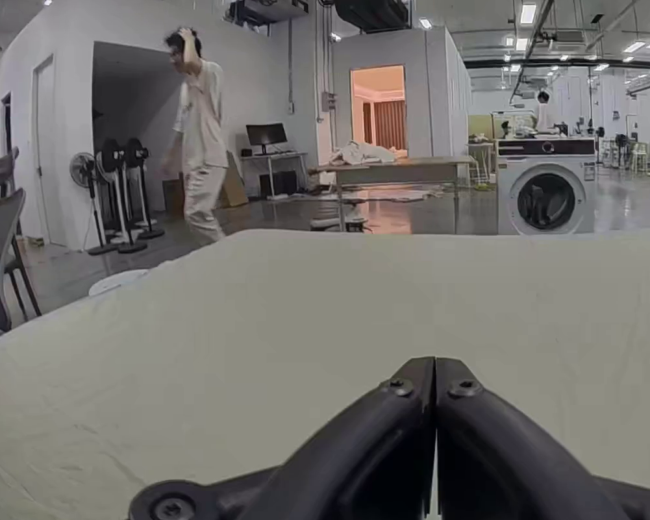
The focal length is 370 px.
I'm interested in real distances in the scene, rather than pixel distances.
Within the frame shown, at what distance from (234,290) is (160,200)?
6.061m

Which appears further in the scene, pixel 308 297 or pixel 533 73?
pixel 533 73

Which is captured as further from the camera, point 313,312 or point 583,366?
point 313,312

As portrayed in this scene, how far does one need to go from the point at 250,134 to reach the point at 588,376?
6.161 metres

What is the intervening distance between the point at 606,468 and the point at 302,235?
1070 millimetres

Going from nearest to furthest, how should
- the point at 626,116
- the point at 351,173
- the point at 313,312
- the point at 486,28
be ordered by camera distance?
1. the point at 313,312
2. the point at 351,173
3. the point at 626,116
4. the point at 486,28

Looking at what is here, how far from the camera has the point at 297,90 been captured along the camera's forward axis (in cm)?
658.1

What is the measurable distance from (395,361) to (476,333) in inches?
5.43

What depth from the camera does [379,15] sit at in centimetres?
542.9

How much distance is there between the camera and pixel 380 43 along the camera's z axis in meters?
6.320

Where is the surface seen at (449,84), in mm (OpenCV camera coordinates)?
(2237, -3340, 6125)

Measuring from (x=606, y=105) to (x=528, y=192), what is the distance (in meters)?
6.673

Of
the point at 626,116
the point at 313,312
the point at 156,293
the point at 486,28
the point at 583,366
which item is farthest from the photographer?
the point at 486,28

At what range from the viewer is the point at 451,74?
6293 millimetres

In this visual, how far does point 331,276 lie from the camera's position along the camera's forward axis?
83.9 centimetres

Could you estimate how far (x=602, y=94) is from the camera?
568.5cm

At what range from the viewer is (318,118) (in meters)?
6.661

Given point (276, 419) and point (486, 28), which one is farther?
point (486, 28)

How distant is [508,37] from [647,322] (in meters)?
8.940

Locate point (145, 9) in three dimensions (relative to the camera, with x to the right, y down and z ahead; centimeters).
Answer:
(-271.4, -311.8, 394.4)

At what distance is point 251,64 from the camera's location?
6007 millimetres

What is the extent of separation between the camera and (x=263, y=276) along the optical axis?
2.893ft

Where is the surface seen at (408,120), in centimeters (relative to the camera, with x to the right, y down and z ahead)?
(152.3, -267.6, 657.5)
